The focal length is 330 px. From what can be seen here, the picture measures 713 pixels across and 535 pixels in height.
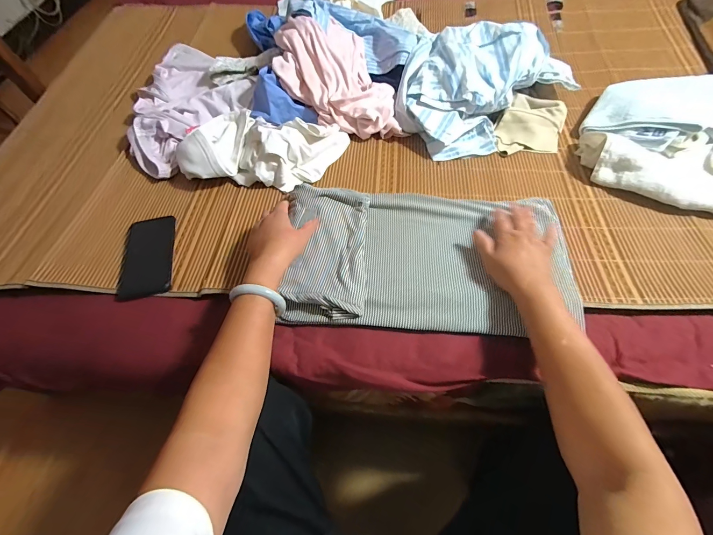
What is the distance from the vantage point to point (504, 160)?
2.178 ft

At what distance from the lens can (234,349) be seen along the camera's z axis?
1.311ft

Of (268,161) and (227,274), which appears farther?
(268,161)

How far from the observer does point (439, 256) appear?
0.543 metres

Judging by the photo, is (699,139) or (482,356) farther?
(699,139)

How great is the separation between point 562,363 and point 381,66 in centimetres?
72.3

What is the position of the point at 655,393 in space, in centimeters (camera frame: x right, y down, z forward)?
(40.1, 16.9, 44.4)

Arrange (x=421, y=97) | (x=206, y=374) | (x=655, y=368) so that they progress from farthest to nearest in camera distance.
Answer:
(x=421, y=97) → (x=655, y=368) → (x=206, y=374)

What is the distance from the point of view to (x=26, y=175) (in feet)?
2.245

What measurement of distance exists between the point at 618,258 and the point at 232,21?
115.4 centimetres

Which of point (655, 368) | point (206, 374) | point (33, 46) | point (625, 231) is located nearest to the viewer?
point (206, 374)

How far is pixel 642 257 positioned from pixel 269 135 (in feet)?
2.163

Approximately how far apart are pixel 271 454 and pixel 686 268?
66.8 centimetres

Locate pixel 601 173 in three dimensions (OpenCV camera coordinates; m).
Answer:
(0.445, -0.171, 0.602)

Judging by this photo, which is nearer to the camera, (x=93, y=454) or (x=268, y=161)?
(x=268, y=161)

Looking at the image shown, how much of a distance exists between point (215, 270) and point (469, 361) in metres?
0.426

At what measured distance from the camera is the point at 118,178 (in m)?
0.666

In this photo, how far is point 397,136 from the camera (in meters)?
0.709

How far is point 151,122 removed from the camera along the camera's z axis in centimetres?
68.8

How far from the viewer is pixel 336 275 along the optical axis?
512 millimetres

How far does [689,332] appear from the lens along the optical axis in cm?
45.2

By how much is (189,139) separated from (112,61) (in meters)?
0.563

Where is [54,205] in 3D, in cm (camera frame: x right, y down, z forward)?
(-59.9, -12.2, 65.6)
